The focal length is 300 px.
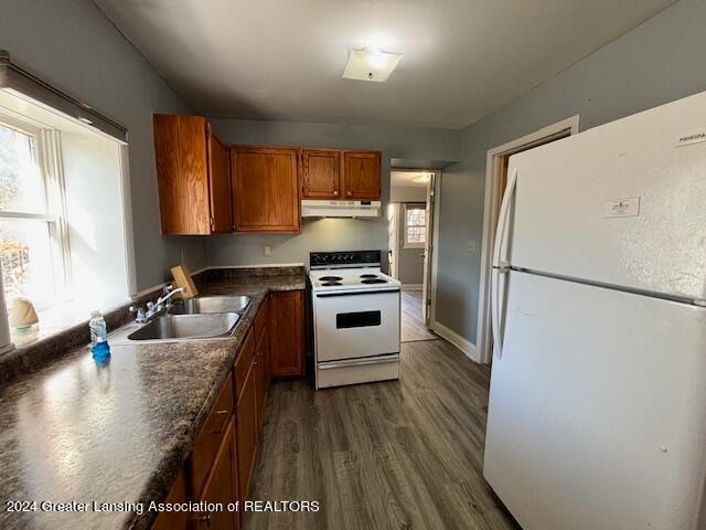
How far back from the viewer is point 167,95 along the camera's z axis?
7.19ft

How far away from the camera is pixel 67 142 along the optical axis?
58.3 inches

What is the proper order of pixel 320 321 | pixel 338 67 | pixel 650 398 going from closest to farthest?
pixel 650 398, pixel 338 67, pixel 320 321

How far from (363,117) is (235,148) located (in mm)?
1228

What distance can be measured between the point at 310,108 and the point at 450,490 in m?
2.94

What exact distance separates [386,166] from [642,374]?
274 cm

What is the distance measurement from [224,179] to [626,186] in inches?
98.9

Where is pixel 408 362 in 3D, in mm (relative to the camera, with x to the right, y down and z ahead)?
(563, 986, 3064)

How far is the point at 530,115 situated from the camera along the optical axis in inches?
93.1

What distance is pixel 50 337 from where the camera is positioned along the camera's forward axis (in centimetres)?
112

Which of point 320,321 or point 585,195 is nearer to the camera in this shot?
point 585,195

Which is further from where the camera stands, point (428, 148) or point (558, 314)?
point (428, 148)

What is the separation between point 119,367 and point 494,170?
2.99m

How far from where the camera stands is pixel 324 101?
2.53m

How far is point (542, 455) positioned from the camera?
1.19 m

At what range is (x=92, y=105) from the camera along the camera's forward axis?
1.38 m

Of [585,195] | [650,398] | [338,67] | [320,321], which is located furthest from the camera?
[320,321]

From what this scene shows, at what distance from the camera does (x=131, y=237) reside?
1.66 m

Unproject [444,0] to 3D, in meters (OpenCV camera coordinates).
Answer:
(0.42, -1.23, 1.41)

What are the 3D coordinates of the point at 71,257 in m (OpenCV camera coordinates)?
(-1.45, -0.04, 1.56)

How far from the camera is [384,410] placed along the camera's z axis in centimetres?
228

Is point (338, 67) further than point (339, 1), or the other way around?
point (338, 67)

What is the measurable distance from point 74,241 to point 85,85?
0.75 m
